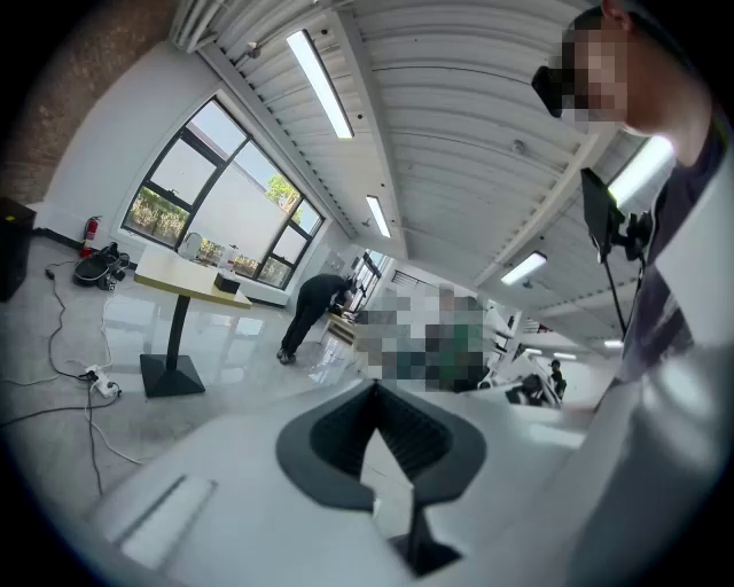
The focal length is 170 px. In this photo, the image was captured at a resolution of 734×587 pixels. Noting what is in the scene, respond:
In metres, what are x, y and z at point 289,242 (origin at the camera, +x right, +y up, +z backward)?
(-1.794, 1.143, -3.575)

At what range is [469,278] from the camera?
4007 millimetres

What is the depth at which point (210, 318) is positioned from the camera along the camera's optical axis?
1669 mm

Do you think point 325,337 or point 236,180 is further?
point 325,337

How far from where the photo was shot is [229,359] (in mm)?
1301

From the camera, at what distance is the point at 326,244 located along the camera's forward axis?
4.24 m

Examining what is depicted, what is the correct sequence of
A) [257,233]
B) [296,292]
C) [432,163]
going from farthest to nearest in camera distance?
[296,292] → [257,233] → [432,163]

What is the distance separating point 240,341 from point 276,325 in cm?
104.4

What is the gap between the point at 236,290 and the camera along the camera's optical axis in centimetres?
85.0

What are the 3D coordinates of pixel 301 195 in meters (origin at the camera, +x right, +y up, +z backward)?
(-1.471, 2.098, -3.261)

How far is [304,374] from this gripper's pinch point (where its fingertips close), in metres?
2.04

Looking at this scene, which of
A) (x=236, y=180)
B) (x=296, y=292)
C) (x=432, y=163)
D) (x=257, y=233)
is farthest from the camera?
(x=296, y=292)

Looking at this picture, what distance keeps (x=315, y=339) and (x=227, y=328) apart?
5.168 feet

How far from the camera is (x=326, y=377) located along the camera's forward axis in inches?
77.62

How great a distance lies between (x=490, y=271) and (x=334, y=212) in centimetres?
360.6

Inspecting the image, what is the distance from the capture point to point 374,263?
5486 mm

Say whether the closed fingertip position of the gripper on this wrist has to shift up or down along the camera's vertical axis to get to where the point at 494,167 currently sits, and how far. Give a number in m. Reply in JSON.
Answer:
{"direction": "up", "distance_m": 1.329}

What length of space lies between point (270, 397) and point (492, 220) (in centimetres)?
322.2

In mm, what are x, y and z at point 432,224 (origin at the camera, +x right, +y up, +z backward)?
(1101, 1222, -2819)

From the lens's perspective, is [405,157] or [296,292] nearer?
[405,157]

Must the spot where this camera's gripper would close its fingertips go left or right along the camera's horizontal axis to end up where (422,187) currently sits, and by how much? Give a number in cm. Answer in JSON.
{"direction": "right", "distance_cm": 71.7}

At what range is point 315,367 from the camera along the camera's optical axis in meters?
2.10

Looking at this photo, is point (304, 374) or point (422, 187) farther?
point (422, 187)

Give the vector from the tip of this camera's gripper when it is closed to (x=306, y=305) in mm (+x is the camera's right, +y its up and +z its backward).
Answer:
(-694, -76, -1700)

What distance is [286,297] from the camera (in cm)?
380.6

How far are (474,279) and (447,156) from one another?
10.644 feet

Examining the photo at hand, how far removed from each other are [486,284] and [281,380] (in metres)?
4.33
